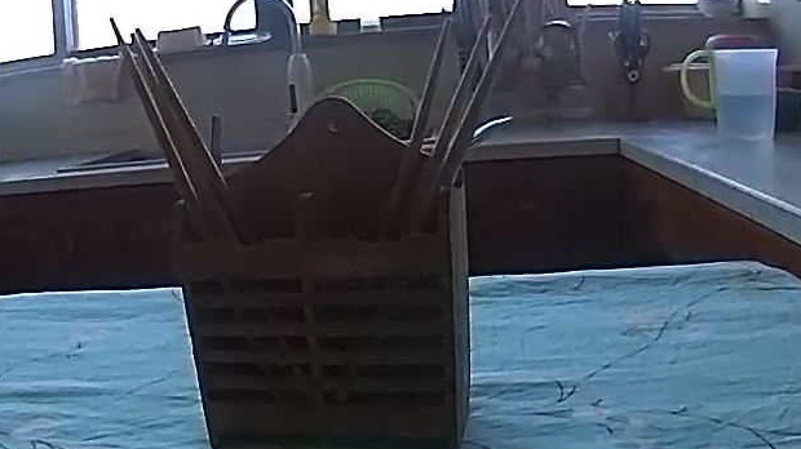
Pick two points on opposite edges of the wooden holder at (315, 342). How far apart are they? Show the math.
Real size ≈ 14.8 cm
Edge pixels: (192, 337), (468, 319)
Size in the image = √((468 - 192)² + (337 - 319)²) = 277 px
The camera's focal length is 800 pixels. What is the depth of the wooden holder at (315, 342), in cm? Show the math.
Distance from the camera = focal length × real size / size in the image = 800 × 14.8 / 277 = 42.7 cm
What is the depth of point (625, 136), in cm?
143.2
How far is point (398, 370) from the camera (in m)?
0.401
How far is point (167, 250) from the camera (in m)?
1.563
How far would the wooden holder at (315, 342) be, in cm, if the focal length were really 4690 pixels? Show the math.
Distance from the camera = focal length × real size / size in the image = 4690 × 14.8 / 277 = 250.6 cm
